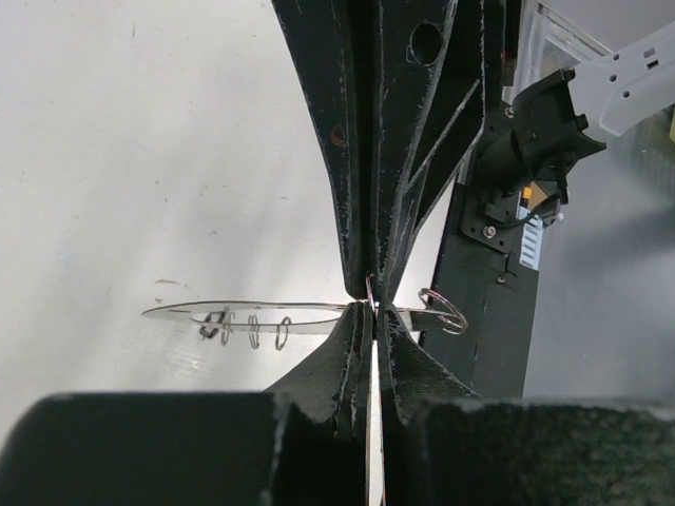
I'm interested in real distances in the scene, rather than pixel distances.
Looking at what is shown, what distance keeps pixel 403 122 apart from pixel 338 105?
0.73 inches

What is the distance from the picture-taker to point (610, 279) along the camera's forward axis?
55.5cm

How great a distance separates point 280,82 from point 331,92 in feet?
1.21

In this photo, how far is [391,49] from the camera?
109mm

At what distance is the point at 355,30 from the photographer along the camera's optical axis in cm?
11.3

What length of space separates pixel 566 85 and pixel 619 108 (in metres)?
0.05

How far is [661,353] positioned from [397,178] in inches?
23.99

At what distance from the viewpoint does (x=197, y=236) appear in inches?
15.74

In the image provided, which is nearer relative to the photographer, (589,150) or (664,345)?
(589,150)

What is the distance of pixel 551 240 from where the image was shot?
21.12 inches

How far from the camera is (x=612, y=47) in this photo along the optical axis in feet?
2.23

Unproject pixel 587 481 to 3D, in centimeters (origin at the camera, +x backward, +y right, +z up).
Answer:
(-2.9, 1.7, -1.5)

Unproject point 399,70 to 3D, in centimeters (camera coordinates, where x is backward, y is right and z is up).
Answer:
(-11.2, 1.5, 4.5)

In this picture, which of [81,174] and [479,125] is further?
[81,174]

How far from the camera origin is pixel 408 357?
0.311ft

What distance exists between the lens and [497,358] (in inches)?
18.34

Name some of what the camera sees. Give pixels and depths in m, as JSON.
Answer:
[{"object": "black tag", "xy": [210, 328], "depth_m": 0.383}]

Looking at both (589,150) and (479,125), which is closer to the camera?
(479,125)
